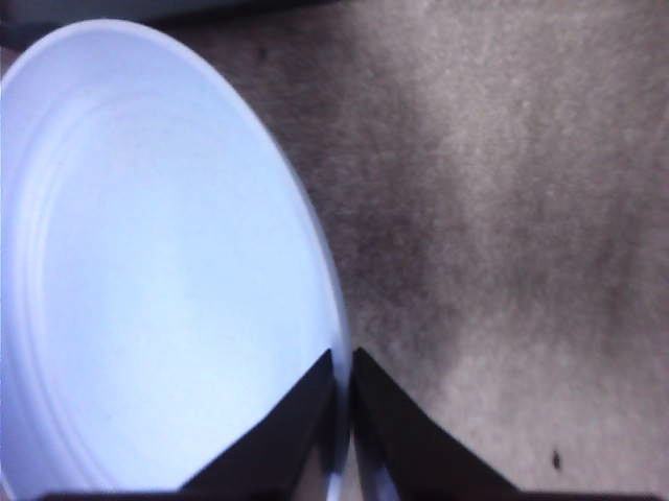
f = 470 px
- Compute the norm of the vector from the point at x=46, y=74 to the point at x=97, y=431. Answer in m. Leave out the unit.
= 0.137
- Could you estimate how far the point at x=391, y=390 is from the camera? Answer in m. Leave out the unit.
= 0.098
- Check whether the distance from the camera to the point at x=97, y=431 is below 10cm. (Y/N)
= N
